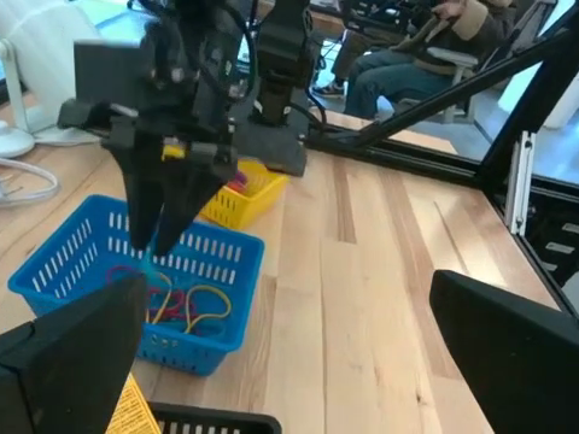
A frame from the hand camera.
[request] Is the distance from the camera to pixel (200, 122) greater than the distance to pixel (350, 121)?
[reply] No.
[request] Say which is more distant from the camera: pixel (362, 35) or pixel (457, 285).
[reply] pixel (362, 35)
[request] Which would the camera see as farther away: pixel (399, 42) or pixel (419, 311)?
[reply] pixel (399, 42)
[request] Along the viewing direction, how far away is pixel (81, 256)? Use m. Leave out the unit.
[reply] 0.305
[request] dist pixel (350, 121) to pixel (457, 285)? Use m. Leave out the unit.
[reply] 0.689
